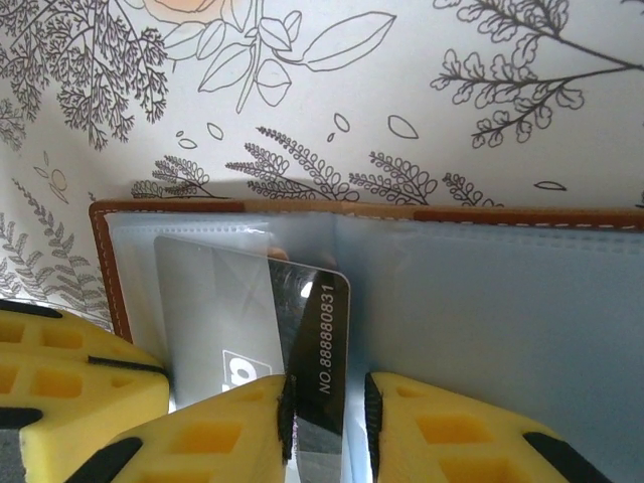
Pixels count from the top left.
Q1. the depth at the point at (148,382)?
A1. 108 millimeters

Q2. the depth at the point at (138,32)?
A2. 101 millimeters

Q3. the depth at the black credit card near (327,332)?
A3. 87 millimeters

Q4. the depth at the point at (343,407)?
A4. 91 millimeters

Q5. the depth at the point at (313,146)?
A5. 88 millimeters

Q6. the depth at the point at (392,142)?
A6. 80 millimeters

